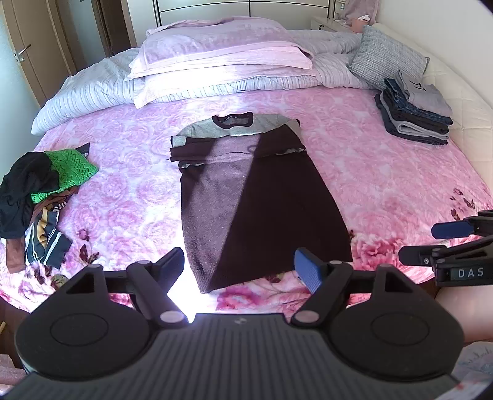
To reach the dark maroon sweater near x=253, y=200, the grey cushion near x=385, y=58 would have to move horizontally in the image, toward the left.
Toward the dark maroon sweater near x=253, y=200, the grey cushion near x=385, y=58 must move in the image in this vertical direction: down.
